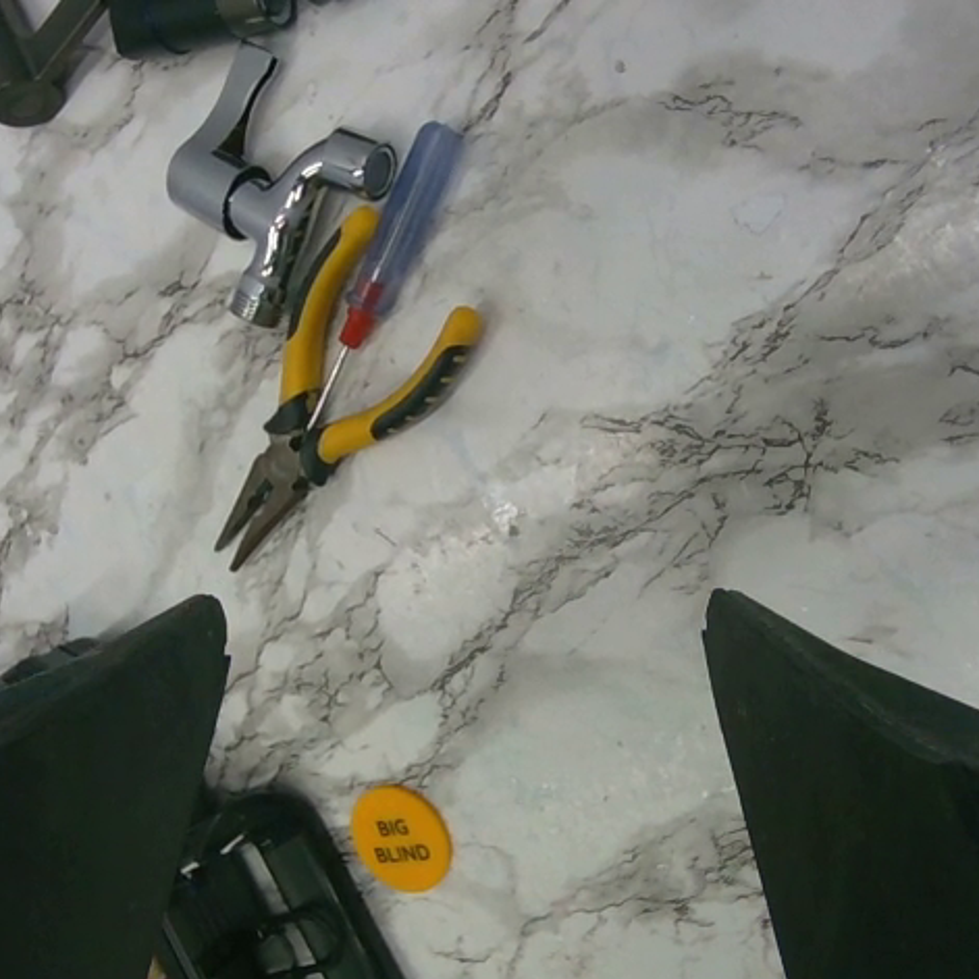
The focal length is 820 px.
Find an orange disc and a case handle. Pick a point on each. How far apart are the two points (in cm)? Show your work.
Orange disc: at (402, 838), depth ≈ 34.9 cm
Case handle: at (273, 923), depth ≈ 36.0 cm
Gap in the image plane ≈ 7.3 cm
Depth gap = 36.0 − 34.9 = 1.1 cm
Straight-line distance = √(gap in the image plane² + depth gap²) = √(7.3² + 1.1²) = 7.4 cm
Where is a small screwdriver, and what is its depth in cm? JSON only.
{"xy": [398, 219], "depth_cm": 28.5}
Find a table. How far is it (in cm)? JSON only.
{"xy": [464, 612], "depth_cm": 31.8}
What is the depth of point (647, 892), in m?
0.31
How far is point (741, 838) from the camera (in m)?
0.29
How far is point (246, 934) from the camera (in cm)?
36.7
